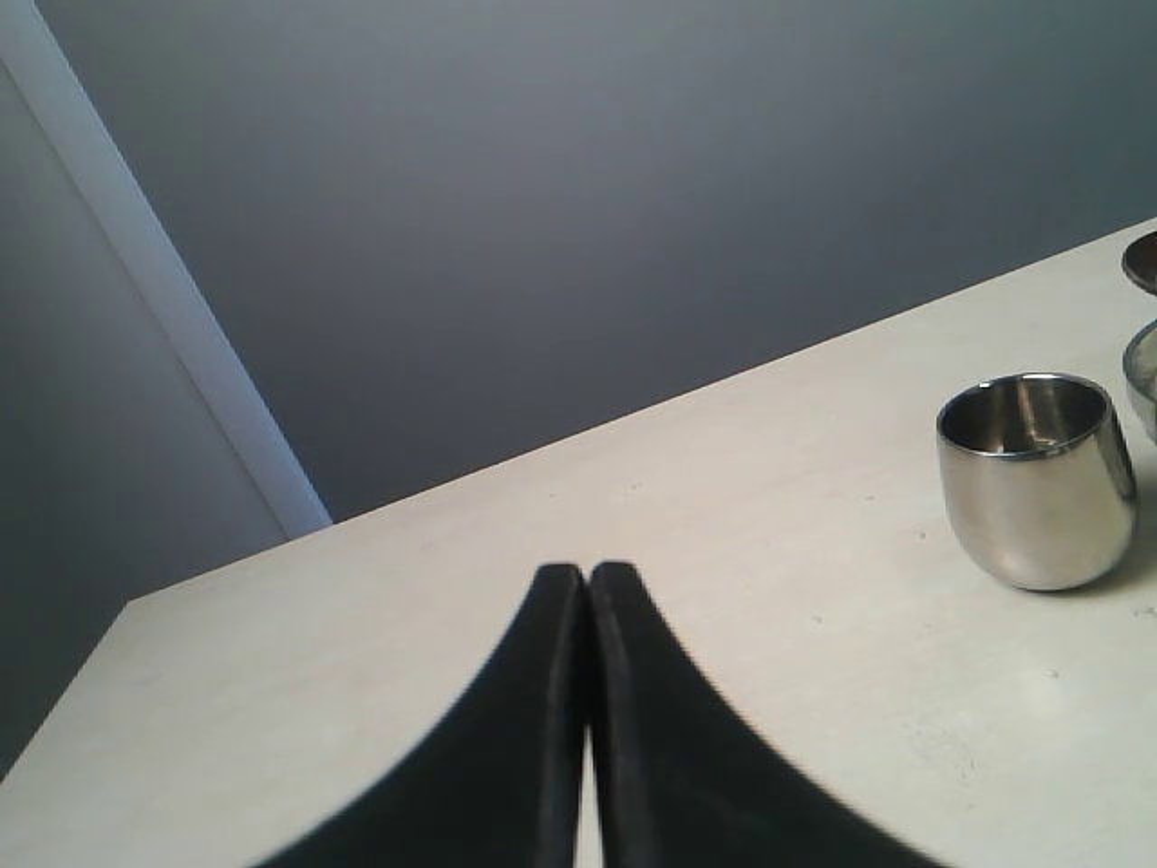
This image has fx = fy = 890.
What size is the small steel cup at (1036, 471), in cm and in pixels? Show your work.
Physical size ≈ 10.4 cm
Endpoints: (1020, 375), (1058, 591)
Size in the image = √((1058 − 1020)² + (591 − 375)²) = 219 px
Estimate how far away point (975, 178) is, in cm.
92.4
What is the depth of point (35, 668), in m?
0.940
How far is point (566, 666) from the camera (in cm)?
9.1
